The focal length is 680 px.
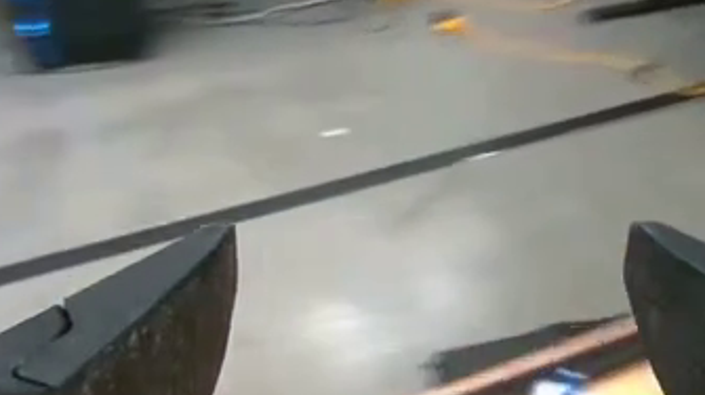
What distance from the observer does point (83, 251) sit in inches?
71.18

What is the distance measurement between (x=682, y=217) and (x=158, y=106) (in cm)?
169.0

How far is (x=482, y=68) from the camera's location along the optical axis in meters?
2.51

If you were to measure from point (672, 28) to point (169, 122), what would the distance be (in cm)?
201.7

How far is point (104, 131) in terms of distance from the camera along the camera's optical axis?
7.319ft

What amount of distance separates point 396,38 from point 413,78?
1.036 feet

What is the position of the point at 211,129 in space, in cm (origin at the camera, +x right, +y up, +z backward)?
(-45.9, 22.7, -223.7)

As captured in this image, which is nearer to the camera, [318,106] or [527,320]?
[527,320]

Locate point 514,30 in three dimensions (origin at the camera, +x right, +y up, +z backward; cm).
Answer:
(66.4, 68.5, -272.0)

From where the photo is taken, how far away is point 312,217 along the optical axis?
1.92m

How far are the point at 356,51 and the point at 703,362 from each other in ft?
8.59

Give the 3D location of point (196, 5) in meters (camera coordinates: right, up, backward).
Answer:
(-0.681, 0.846, -2.949)

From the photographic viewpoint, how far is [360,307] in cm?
165.8

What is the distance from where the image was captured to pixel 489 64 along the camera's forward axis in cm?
253.6

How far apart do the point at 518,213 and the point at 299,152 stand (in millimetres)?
693

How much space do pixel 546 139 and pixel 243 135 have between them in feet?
3.20

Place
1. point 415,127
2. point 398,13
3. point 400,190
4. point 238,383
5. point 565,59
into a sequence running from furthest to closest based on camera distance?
point 398,13 → point 565,59 → point 415,127 → point 400,190 → point 238,383

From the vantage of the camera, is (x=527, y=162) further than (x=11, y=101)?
No

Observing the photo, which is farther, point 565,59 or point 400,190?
point 565,59

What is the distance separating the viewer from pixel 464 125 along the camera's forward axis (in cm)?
223.3

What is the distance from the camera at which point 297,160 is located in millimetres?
2100

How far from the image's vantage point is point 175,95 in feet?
7.88

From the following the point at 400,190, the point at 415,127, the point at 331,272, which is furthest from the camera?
the point at 415,127
